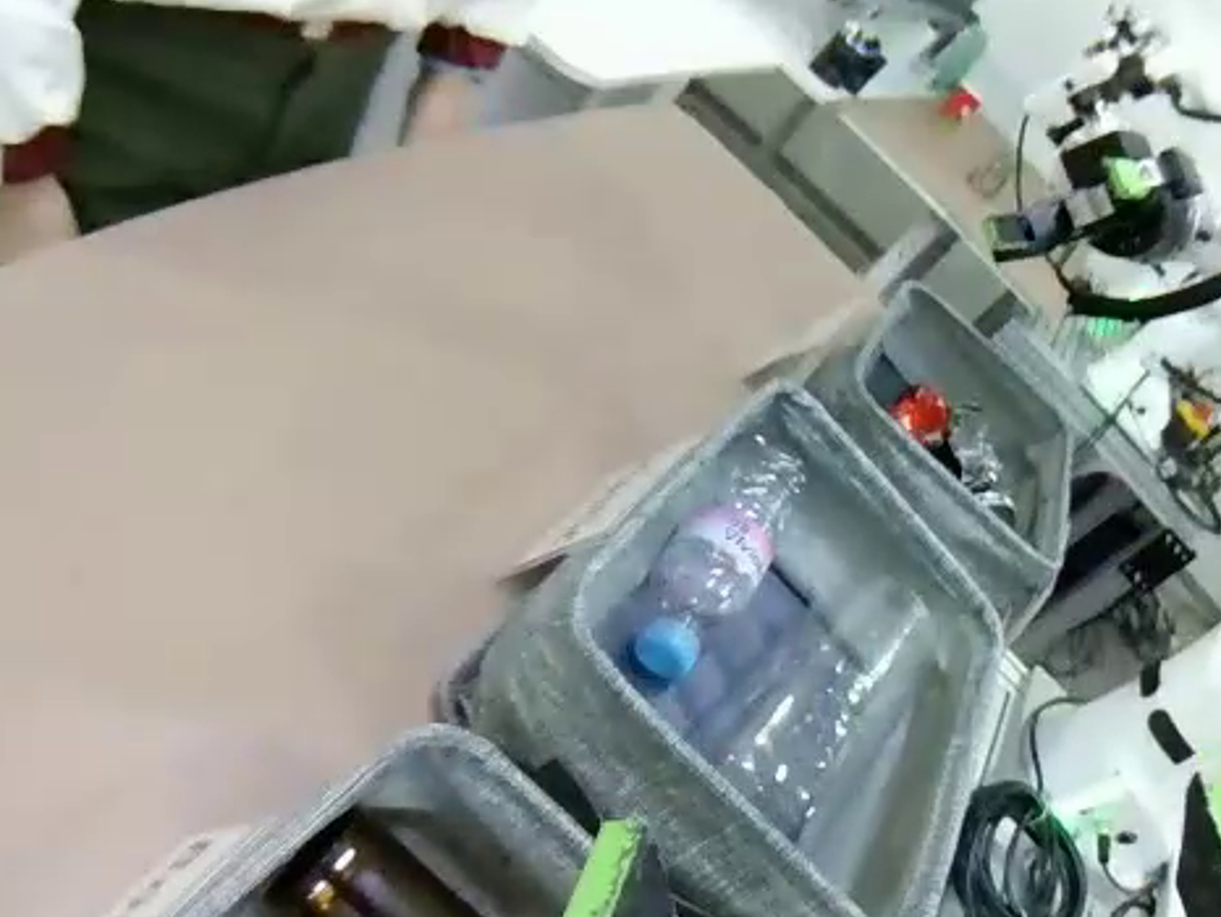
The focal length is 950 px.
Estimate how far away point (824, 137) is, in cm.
299.8
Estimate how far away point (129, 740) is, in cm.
31.5
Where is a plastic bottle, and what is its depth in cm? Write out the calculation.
Pixel: (713, 561)
Endpoints: (673, 533), (755, 590)
Span in pixels = sqrt((755 - 673)**2 + (590 - 533)**2) = 100 px
Real span ~ 6.1 cm
Distance = focal length * real span / span in pixels = 950 * 6.1 / 100 = 58.0 cm
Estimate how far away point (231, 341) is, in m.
0.442
